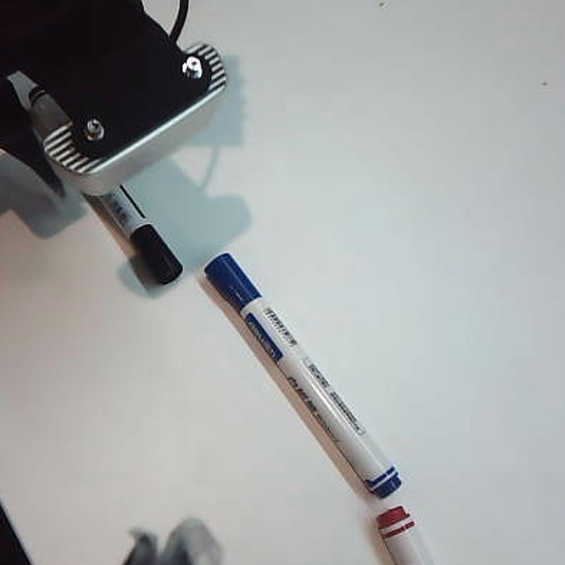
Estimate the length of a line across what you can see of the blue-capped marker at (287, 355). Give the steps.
True size ≈ 14.2 cm
Opposite edges: (215, 259), (391, 492)
Apparent size = √((391 - 215)² + (492 - 259)²) = 292 px
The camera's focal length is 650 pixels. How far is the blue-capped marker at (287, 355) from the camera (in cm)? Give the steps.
Depth = focal length · true size / apparent size = 650 · 14.2 / 292 = 31.6 cm
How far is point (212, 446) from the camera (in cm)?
31.9
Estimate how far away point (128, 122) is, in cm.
23.2
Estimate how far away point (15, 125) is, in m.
0.289
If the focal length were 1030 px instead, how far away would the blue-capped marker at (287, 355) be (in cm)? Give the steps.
Depth = focal length · true size / apparent size = 1030 · 14.2 / 292 = 50.1 cm
